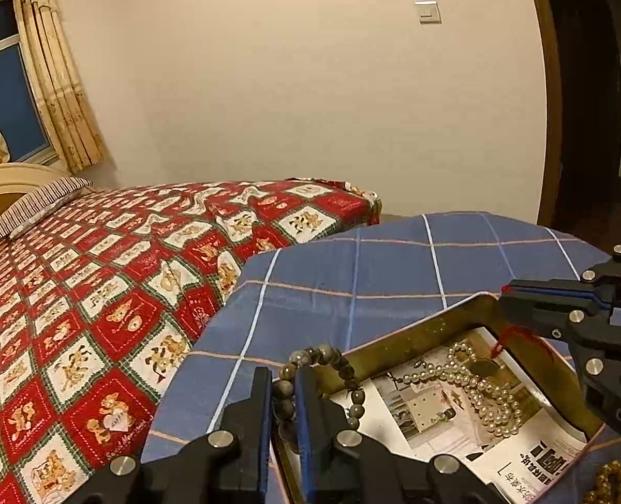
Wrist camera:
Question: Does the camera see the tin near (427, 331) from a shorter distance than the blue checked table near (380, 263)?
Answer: Yes.

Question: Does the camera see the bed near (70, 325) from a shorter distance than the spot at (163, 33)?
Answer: Yes.

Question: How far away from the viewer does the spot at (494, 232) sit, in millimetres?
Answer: About 374 mm.

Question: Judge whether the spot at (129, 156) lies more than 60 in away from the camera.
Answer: Yes.

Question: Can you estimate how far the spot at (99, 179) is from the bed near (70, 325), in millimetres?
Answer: About 1991 mm.

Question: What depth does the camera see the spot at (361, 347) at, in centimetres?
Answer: About 20.8 cm.

